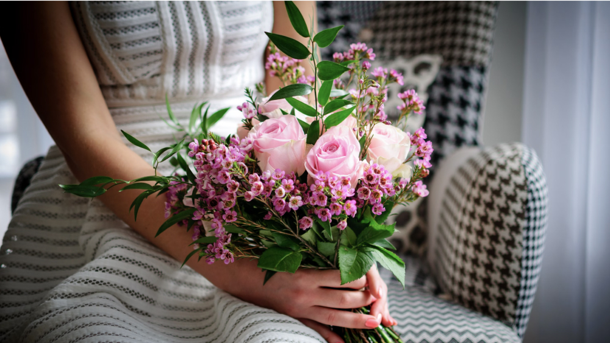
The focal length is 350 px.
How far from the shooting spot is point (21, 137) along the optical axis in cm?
211

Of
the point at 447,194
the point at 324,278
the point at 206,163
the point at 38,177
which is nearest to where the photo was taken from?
the point at 206,163

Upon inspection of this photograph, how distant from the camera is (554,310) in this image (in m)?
1.02

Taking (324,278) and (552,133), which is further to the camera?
(552,133)

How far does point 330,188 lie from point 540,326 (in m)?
1.07

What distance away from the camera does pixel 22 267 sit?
0.66 metres

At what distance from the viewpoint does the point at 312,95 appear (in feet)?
1.81

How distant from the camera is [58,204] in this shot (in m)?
0.72

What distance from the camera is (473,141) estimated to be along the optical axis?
1.08 metres

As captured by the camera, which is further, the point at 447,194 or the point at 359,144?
the point at 447,194

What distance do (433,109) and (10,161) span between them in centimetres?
278

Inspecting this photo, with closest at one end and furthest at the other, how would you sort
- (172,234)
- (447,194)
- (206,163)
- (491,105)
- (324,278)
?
(206,163)
(324,278)
(172,234)
(447,194)
(491,105)

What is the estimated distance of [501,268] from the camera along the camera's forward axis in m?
0.73

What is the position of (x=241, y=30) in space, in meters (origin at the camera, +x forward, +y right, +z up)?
(0.77, -0.14, 0.32)

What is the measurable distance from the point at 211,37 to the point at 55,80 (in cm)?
31

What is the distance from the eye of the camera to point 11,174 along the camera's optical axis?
96.3 inches

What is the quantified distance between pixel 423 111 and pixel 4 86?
2.53m

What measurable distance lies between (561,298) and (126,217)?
118 cm

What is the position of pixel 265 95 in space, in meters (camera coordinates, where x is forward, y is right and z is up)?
(0.61, -0.07, 0.13)

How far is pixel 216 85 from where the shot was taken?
2.66ft

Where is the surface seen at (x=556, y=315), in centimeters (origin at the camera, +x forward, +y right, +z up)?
(101, 74, -42)

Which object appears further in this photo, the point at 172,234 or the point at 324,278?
the point at 172,234

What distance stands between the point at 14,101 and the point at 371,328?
2513mm
